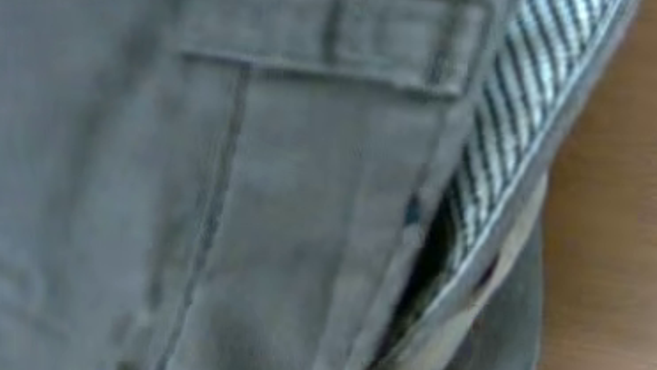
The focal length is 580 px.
<question>Could you check if the grey fabric at (200,174) is closer to the camera than 20cm?
[A] Yes
[B] No</question>
<answer>A</answer>
<question>How far does point (294,112) lie from the point of view of this shot?
[A] 11.6cm
[B] 21.6cm</question>
<answer>A</answer>
<question>Tell me how far into the scene point (388,77) sits, measured from the camera.
[A] 10.5cm
[B] 5.7cm</question>
<answer>A</answer>
<question>What's the depth of point (326,11) in this frame?
[A] 2.2cm
[B] 3.8cm
[C] 11.1cm
[D] 6.5cm</question>
<answer>C</answer>
